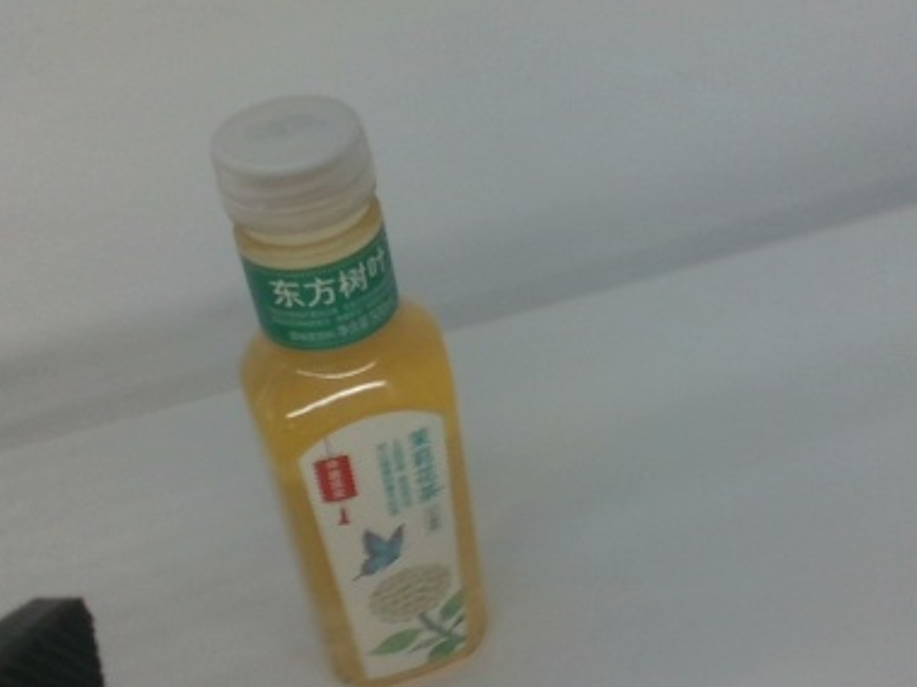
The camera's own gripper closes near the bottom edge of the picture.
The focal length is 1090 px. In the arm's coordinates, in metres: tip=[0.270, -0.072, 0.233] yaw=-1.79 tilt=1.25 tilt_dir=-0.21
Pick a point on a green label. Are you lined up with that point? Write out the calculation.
Green label: pixel (326, 304)
Spot straight below the gripper: below the picture
Offset right in the picture ~ -0.048 m
Offset up in the picture ~ 0.166 m
Picture right, in the arm's axes = (cos(yaw), sin(yaw)) = (cos(-1.79), sin(-1.79)) = (-0.217, -0.976)
Picture up, in the arm's axes = (-sin(yaw), cos(yaw)) = (0.976, -0.217)
Move = offset right * picture right + offset up * picture up = -0.048 * (-0.217, -0.976) + 0.166 * (0.976, -0.217) = (0.172, 0.011) m
Target = tip + move = (0.270, -0.072) + (0.172, 0.011) = (0.442, -0.061) m
Distance to move = sqrt(0.172**2 + 0.011**2) = 0.172 m
Lined up (within 0.02 m)? 0.172 >= 0.02, so no
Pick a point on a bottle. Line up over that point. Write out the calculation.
Bottle: pixel (343, 367)
Spot straight below the gripper: below the picture
Offset right in the picture ~ -0.047 m
Offset up in the picture ~ 0.165 m
Picture right, in the arm's axes = (cos(yaw), sin(yaw)) = (cos(-1.79), sin(-1.79)) = (-0.217, -0.976)
Picture up, in the arm's axes = (-sin(yaw), cos(yaw)) = (0.976, -0.217)
Move = offset right * picture right + offset up * picture up = -0.047 * (-0.217, -0.976) + 0.165 * (0.976, -0.217) = (0.171, 0.010) m
Target = tip + move = (0.270, -0.072) + (0.171, 0.010) = (0.441, -0.062) m
Distance to move = sqrt(0.171**2 + 0.010**2) = 0.171 m
Lined up before moving (within 0.02 m)? 0.171 >= 0.02, so no
